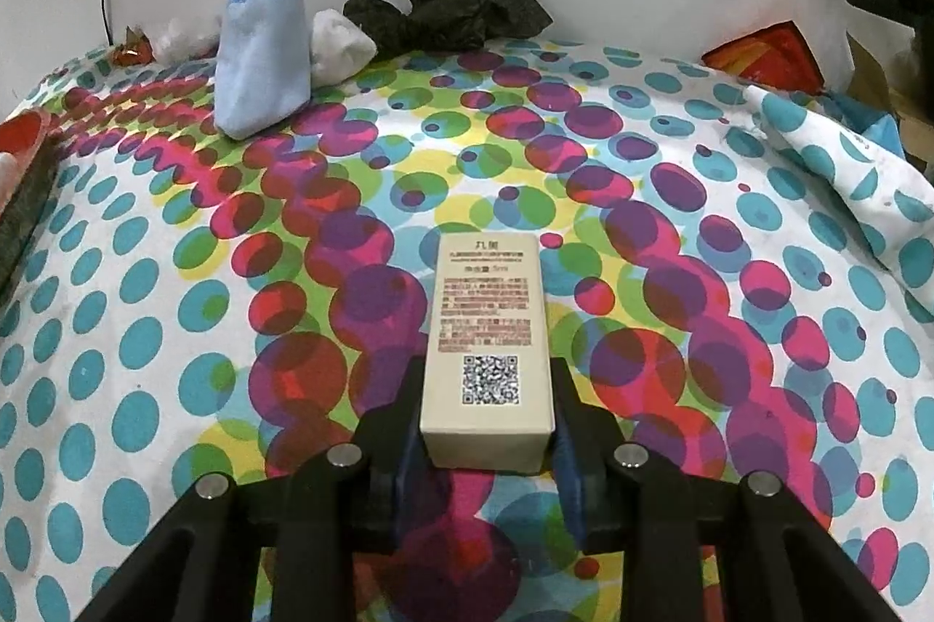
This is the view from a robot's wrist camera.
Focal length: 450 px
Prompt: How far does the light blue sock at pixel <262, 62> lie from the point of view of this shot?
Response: 8 in

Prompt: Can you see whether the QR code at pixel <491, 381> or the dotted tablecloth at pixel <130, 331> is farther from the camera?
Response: The dotted tablecloth

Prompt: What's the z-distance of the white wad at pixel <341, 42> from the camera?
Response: 8 in

